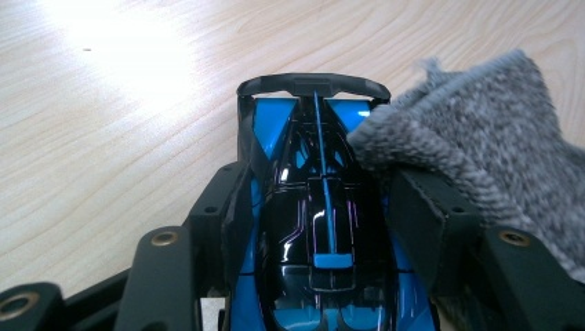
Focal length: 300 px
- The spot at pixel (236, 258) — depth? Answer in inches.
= 3.0
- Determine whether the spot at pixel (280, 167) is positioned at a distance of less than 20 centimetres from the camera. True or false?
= True.
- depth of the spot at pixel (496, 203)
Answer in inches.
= 3.2
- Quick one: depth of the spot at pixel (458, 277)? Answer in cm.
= 6.9
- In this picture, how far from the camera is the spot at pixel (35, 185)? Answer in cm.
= 13.3
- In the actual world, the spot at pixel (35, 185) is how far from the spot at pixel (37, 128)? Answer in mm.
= 36
